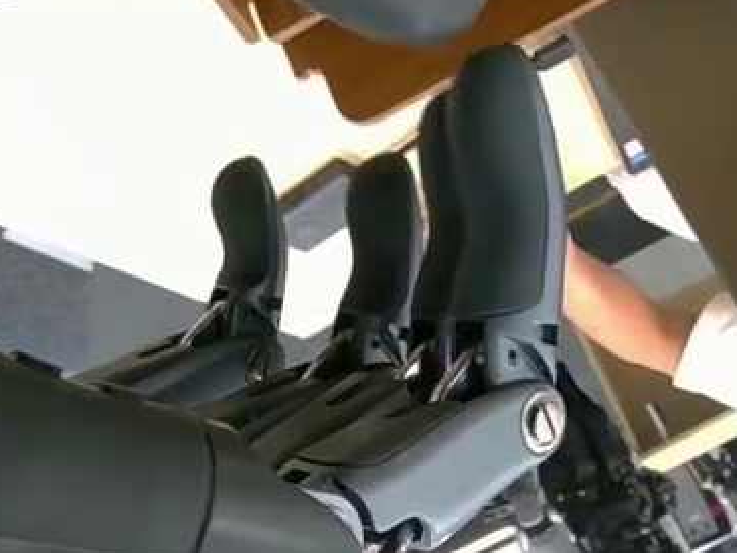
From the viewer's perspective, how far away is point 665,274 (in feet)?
10.112

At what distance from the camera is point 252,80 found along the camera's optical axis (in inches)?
17.23

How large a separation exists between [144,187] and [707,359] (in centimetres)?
54.4

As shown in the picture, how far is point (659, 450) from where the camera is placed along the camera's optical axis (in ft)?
8.143

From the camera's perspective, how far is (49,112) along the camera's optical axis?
0.412m

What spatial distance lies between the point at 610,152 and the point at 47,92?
1.311 feet

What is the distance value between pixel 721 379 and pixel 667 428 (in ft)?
6.054

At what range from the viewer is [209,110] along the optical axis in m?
0.448

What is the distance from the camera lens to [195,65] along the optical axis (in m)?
0.416

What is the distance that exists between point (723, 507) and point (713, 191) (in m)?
4.584

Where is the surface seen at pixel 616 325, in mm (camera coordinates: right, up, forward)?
(243, -48, 831)

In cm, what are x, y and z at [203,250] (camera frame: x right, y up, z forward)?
(-10.0, 1.7, 56.1)

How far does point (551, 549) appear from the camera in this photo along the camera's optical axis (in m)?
1.894

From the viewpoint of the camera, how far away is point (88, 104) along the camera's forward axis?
1.360 ft

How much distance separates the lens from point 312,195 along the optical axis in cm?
52.6

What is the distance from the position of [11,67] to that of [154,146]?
0.287 ft

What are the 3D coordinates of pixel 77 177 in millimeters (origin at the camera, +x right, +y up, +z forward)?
(-143, 50, 458)
